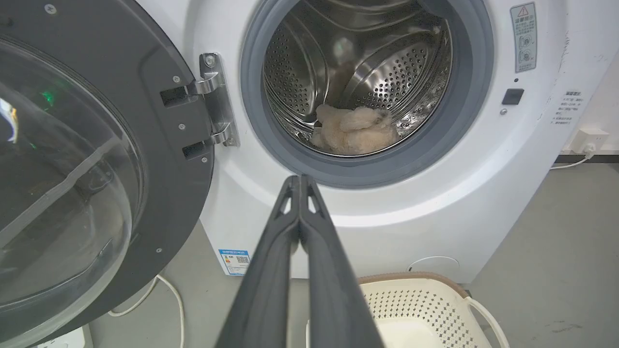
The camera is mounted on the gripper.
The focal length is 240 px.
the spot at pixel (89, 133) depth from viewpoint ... 8.8 inches
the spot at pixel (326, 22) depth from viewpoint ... 23.5 inches
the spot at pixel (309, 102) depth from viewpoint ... 28.7 inches
